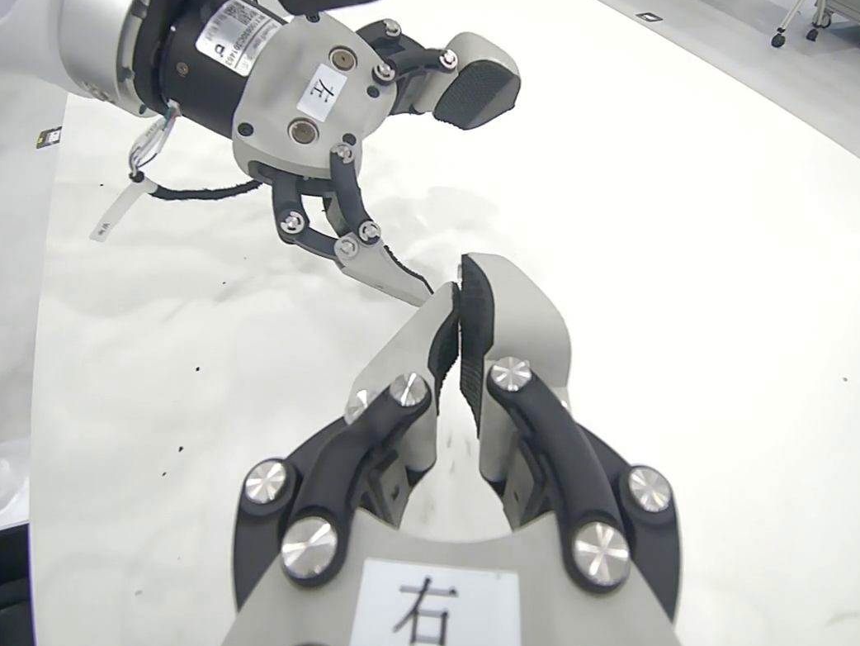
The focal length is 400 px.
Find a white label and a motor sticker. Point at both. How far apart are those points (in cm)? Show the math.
White label: pixel (319, 92), depth ≈ 16.2 cm
Motor sticker: pixel (233, 39), depth ≈ 14.6 cm
Offset in the image plane ≈ 3.3 cm
Depth offset = 16.2 − 14.6 = 1.6 cm
Total distance = √(offset in the image plane² + depth offset²) = √(3.3² + 1.6²) = 3.7 cm
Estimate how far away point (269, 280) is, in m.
0.238
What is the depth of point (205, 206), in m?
0.278
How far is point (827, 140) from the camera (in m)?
0.317
